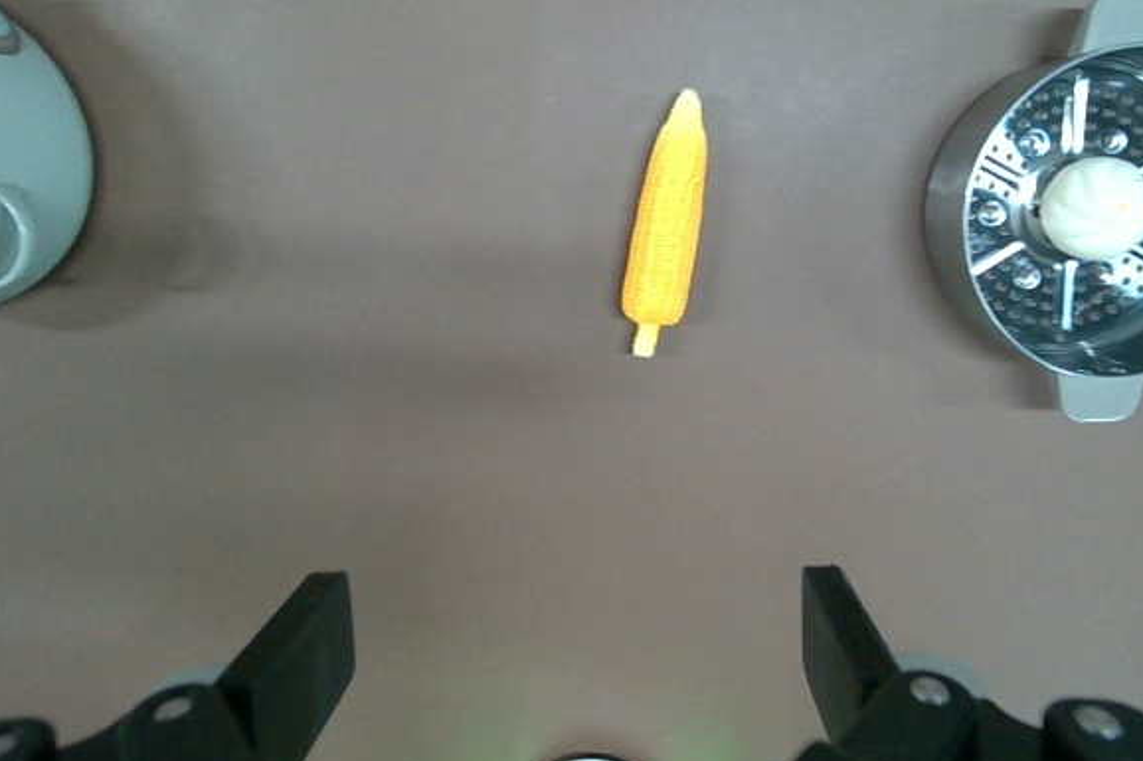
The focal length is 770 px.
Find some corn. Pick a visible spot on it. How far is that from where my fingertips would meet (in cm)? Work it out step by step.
Where the fingertips would meet: pixel (579, 580), depth ≈ 16.4 cm
Corn: pixel (671, 204), depth ≈ 56.6 cm
Forward = object depth - fingertip depth = 56.6 - 16.4 = 40.2 cm
Right of the fingertips ≈ 4.1 cm
Down from the fingertips ≈ -13.1 cm
Distance = √(forward² + right² + down²) = √(40.2² + 4.1² + (-13.1)²) = 42.5 cm
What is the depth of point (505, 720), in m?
0.697
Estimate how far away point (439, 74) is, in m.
0.591
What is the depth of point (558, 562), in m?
0.667
